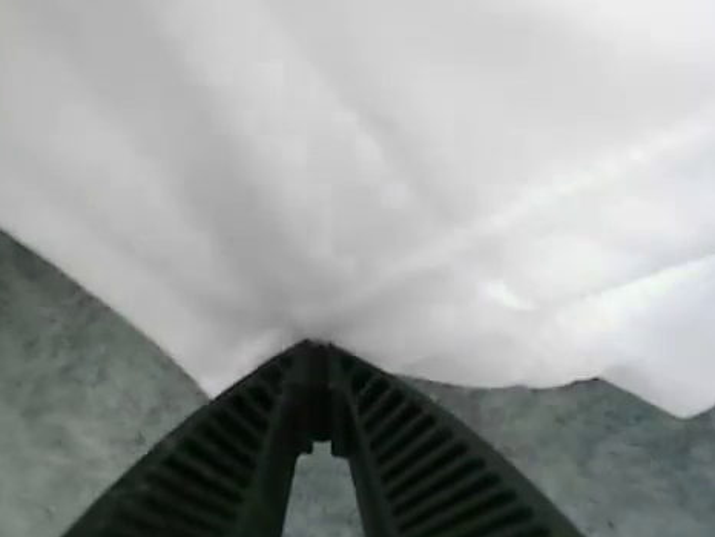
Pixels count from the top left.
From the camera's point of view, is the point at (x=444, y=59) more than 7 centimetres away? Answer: Yes.
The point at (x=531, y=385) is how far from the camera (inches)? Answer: Maybe 5.2 inches.
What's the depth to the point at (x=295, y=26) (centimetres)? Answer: About 11.1 centimetres from the camera.
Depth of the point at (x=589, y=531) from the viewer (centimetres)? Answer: Approximately 15.7 centimetres.
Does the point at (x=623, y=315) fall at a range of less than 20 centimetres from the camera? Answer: Yes.
